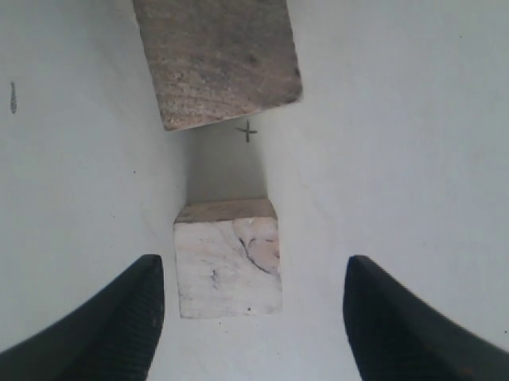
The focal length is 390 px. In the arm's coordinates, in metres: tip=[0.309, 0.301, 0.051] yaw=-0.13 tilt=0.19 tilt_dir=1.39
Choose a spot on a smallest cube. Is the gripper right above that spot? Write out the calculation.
Smallest cube: pixel (227, 240)
Where the gripper would land: (250, 249)
Gap right in the image ≈ -0.009 m
Gap up in the image ≈ 0.004 m
Image right, in the arm's axes = (cos(yaw), sin(yaw)) = (cos(-0.13), sin(-0.13)) = (0.992, -0.130)
Image up, in the arm's axes = (-sin(yaw), cos(yaw)) = (0.130, 0.992)
Move = gap right * image right + gap up * image up = -0.009 * (0.992, -0.130) + 0.004 * (0.130, 0.992) = (-0.008, 0.005) m
Target = tip + move = (0.309, 0.301) + (-0.008, 0.005) = (0.301, 0.306) m
Length of the move = sqrt((-0.008)^2 + 0.005^2) = 0.009 m
Lined up (within 0.02 m)? 0.009 < 0.02, so yes
